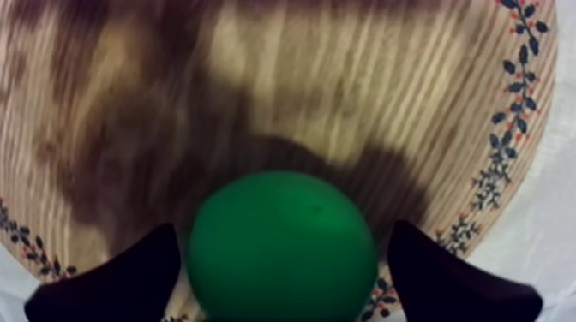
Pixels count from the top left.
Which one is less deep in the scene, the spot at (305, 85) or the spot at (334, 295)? the spot at (334, 295)
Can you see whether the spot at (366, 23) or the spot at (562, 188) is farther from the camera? the spot at (562, 188)
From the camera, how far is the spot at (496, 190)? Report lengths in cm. approx. 13.4 cm
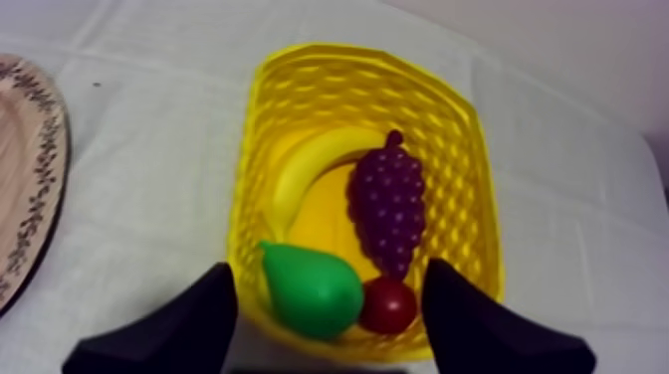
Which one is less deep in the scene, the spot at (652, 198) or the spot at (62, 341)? the spot at (62, 341)
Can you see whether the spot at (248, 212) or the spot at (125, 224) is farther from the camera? the spot at (125, 224)
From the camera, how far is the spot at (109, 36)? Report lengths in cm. approx. 33.4 cm
